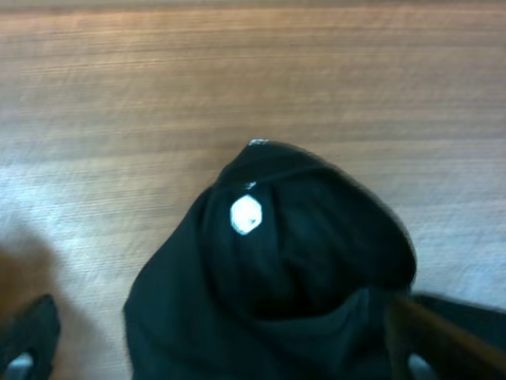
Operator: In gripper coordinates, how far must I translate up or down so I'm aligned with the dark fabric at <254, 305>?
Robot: Shift 7.5 centimeters down.
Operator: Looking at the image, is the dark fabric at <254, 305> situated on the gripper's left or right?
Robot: The answer is right.
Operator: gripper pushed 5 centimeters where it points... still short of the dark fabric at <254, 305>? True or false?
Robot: true
